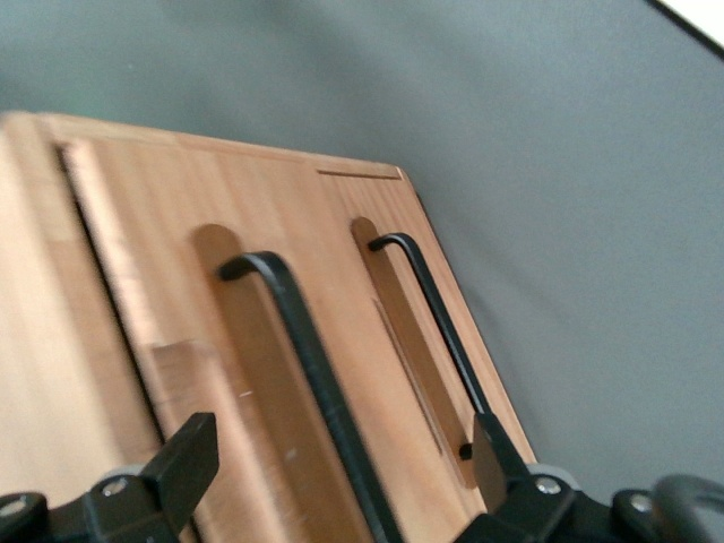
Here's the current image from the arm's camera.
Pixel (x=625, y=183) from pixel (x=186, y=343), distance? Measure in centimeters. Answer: ~33.2 cm
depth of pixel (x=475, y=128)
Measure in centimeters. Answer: ~39.0 cm
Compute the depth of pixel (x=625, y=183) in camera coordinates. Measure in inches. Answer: ~13.3 in
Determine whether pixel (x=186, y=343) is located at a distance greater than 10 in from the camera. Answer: no
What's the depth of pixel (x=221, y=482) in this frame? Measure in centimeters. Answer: ~16.9 cm
